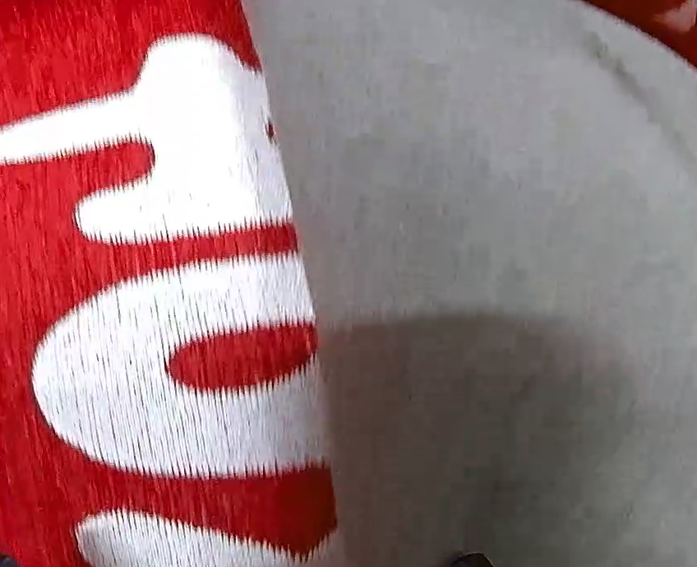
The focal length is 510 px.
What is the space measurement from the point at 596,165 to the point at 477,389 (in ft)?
0.35

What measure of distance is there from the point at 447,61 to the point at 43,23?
0.523 ft

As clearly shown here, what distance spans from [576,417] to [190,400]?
120 mm

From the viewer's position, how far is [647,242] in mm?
175

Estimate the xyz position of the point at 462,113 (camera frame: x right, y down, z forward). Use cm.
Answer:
(4.2, -6.1, 17.0)

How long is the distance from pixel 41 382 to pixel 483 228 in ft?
0.47

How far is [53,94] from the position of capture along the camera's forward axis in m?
0.16

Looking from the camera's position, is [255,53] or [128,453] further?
[255,53]

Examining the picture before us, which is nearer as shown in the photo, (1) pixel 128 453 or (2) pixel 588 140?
(1) pixel 128 453

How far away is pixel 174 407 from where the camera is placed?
0.435 ft

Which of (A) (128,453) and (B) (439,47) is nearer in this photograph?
(A) (128,453)

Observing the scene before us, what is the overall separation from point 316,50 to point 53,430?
153 mm

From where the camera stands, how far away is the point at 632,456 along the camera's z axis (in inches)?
5.82

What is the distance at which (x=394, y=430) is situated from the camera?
13.4 centimetres

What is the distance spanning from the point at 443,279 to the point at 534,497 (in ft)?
0.23

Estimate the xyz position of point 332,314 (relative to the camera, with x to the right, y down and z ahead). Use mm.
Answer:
(-4, 9, 141)

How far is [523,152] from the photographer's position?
0.17 m

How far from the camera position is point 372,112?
0.535 feet

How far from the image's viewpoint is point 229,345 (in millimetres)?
142

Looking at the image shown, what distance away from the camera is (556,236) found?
0.16m

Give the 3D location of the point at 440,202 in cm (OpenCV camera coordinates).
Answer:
(2.9, -2.6, 15.7)
